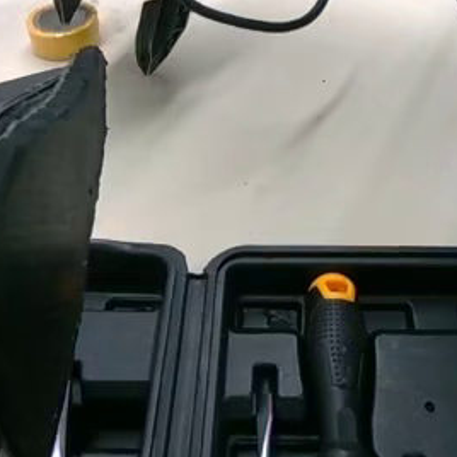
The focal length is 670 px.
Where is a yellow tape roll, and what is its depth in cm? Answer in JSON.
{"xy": [57, 41], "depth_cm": 46.5}
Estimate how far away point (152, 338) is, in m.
0.27
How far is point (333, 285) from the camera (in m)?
0.28
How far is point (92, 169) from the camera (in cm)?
8.9
